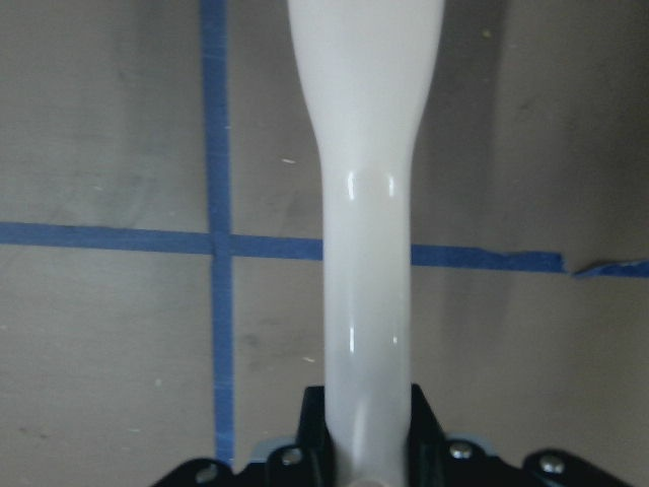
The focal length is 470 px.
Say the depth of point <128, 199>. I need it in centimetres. I'd estimate 20.0cm.
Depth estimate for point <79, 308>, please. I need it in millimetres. Roughly 217mm.
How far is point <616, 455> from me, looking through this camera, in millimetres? Roughly 246mm from the viewpoint.
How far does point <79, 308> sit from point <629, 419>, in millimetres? roughly 276mm
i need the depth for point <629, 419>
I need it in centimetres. About 23.9cm.
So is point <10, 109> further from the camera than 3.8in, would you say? Yes
